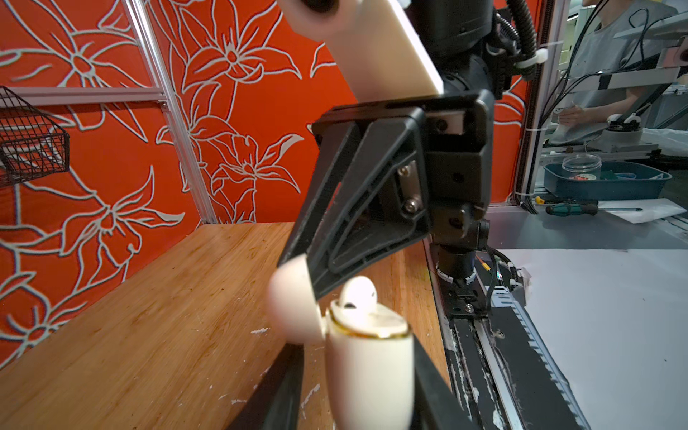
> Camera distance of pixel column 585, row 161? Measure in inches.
About 27.7 in.
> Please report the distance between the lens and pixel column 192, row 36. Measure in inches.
About 26.3 in.
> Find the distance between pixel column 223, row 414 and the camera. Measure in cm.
About 30.1 cm.
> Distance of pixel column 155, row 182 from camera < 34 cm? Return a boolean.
False
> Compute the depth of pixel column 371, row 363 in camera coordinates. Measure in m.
About 0.065 m.
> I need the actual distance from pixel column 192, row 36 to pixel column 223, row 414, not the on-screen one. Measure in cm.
About 82.8 cm.
